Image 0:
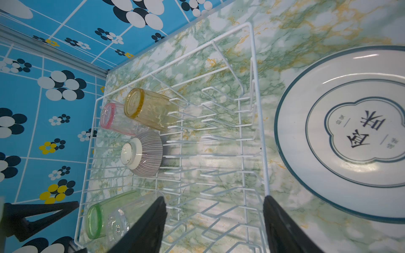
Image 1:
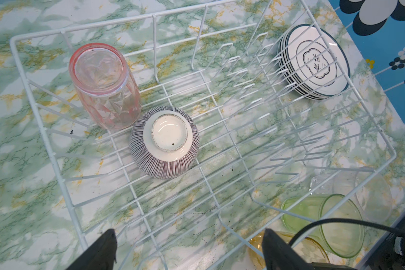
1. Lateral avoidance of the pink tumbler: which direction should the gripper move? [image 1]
Right.
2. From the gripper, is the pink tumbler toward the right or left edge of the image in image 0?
Left.
